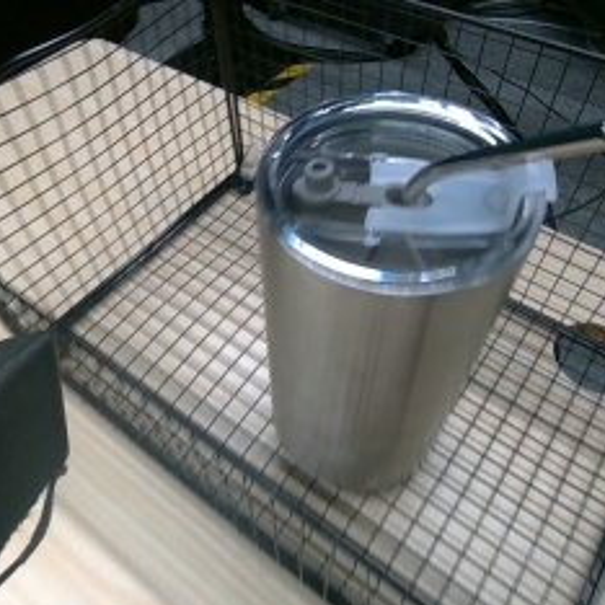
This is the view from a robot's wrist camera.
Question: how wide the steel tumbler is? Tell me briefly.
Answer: That'd be about 9cm.

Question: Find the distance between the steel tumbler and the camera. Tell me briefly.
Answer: Roughly 17cm.

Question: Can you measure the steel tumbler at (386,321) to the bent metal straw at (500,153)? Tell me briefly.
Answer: Somewhere around 6cm.

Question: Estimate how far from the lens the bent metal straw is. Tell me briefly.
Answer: Roughly 15cm.

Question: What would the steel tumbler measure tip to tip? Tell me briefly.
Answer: 17cm end to end.

